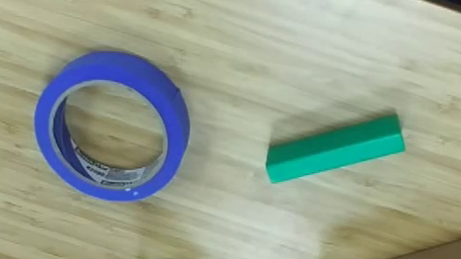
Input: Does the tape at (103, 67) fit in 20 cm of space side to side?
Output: yes
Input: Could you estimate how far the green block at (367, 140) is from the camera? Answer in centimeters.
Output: around 41.5 cm
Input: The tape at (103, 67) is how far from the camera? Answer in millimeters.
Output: around 411 mm
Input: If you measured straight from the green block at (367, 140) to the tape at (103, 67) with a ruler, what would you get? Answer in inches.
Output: around 6.8 in
